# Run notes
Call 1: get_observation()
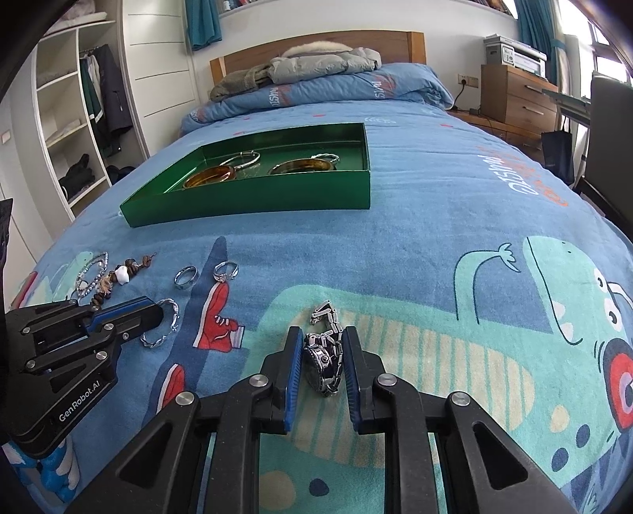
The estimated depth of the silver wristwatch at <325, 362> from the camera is 10.4 cm.
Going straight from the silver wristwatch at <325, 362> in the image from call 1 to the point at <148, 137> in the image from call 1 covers 177.9 cm.
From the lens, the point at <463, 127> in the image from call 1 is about 50.1 cm away.
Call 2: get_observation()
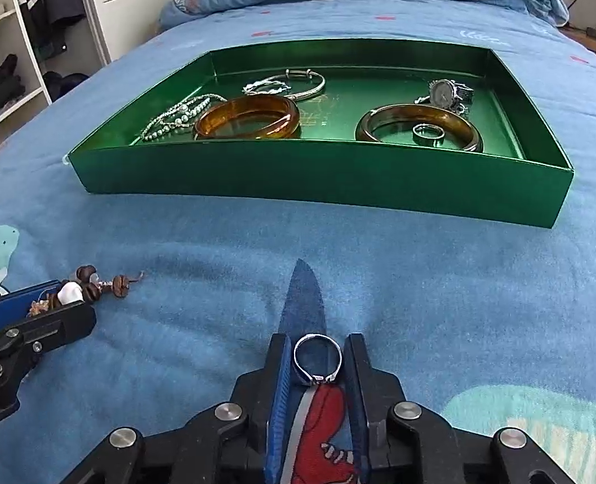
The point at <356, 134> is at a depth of 20.1 cm.
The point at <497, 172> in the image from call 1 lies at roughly 24.4 cm from the camera.
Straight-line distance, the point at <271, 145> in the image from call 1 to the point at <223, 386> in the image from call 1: 37.8 cm.
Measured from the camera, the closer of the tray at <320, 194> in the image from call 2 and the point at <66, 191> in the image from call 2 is the tray at <320, 194> in the image from call 2.
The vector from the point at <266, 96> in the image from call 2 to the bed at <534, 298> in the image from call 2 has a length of 22.1 cm.
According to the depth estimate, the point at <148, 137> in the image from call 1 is 111.5 cm from the camera.
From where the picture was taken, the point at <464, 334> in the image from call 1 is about 10.7 cm away.
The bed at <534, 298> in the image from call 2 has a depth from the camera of 11.3 cm.
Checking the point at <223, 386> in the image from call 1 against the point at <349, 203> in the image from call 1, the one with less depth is the point at <223, 386> in the image from call 1.
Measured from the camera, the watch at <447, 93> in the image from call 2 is 21.7 cm away.
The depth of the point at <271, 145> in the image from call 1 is 36.8 cm.
